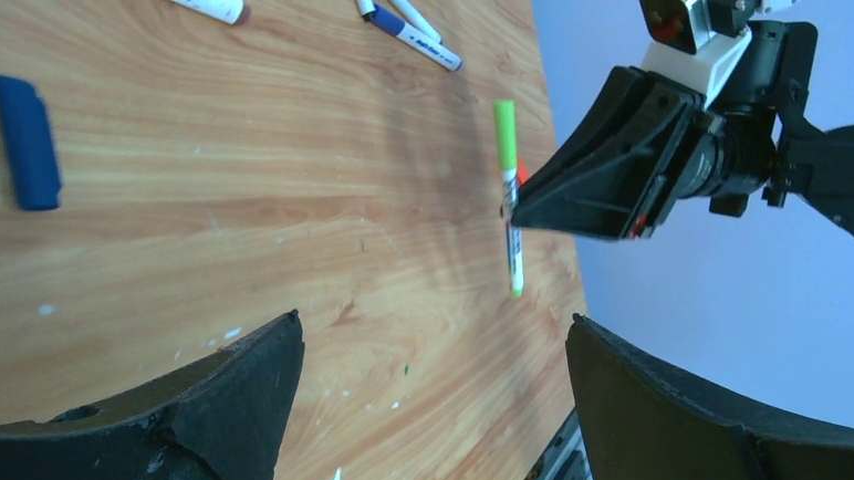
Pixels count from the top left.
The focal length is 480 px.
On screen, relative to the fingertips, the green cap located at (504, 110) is higher.
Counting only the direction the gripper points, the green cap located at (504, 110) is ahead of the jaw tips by 19 centimeters.
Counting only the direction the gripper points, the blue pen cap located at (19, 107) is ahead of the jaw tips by 5 centimeters.
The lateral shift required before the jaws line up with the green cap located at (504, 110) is 4 centimeters to the right.
